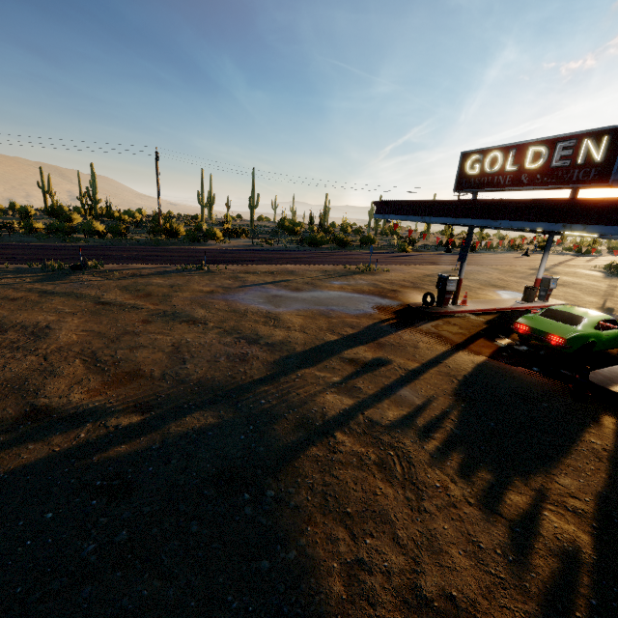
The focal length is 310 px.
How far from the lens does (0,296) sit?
11.9 meters

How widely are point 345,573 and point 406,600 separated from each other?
2.28ft

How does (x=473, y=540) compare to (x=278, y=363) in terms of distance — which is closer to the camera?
(x=473, y=540)

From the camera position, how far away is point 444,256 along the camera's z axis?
3641 centimetres

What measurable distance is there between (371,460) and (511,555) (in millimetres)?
2126

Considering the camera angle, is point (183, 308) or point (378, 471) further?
point (183, 308)

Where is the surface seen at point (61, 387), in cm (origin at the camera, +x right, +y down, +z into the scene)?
(-539, 171, 672)

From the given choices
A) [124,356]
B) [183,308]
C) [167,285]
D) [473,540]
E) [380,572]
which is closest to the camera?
[380,572]

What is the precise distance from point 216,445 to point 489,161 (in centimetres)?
1314

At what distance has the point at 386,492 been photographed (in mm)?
4738

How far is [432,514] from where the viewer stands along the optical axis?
444 cm

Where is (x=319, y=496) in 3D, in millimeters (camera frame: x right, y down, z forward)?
(151, 2797, 4602)

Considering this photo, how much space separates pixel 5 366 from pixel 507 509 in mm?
10598

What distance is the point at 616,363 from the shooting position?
33.9 feet

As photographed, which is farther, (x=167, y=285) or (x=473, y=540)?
(x=167, y=285)

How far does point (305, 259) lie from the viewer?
2583cm

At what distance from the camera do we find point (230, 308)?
12.6 meters

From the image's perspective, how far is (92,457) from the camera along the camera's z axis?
198 inches

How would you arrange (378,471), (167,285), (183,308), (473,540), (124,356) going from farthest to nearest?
(167,285)
(183,308)
(124,356)
(378,471)
(473,540)

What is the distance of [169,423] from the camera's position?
588cm

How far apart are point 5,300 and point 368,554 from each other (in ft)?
48.5

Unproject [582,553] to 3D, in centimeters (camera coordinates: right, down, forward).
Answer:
(353, 316, 399)

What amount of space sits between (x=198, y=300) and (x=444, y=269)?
838 inches
